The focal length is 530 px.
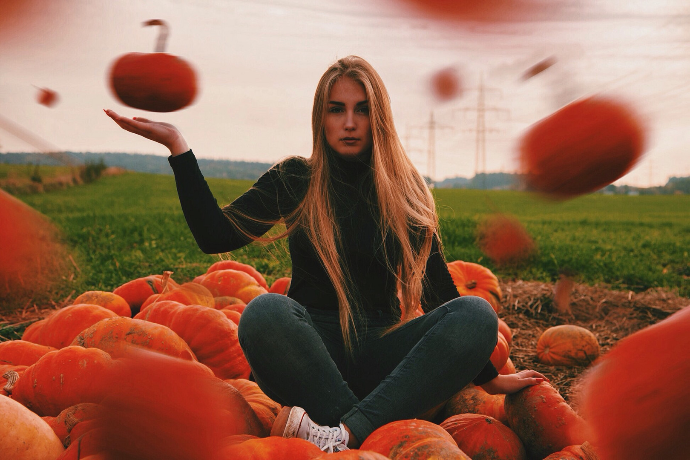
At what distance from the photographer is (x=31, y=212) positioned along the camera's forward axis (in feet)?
1.11

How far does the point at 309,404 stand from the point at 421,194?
1.02 m

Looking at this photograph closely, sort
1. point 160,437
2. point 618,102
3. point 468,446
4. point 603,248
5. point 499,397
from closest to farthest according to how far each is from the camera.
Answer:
point 618,102, point 160,437, point 468,446, point 499,397, point 603,248

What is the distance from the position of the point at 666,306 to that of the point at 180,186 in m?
3.62

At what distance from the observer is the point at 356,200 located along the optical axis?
2121mm

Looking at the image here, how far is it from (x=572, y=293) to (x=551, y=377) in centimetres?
158

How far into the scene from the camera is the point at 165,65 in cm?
44

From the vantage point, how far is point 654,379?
413 mm

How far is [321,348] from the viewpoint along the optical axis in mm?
1619

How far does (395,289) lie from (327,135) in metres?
0.66

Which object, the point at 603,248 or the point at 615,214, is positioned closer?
the point at 615,214

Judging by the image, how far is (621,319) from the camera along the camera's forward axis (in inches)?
137

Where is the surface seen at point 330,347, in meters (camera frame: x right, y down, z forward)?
(-0.05, 0.40, 1.81)

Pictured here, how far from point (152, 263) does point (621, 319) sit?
149 inches

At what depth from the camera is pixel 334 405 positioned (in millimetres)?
1557

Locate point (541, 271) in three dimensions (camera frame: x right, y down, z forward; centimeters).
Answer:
(190, 40, 509)

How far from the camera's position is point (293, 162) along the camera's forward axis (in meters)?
2.15

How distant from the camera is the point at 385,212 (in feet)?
6.61

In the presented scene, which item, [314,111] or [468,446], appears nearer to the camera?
[468,446]

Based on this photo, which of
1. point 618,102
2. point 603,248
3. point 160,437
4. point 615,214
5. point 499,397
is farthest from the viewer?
point 603,248

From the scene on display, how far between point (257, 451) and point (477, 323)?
0.85 meters

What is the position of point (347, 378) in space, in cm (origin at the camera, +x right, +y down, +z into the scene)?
(1, 52, 185)

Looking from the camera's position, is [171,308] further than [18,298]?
Yes
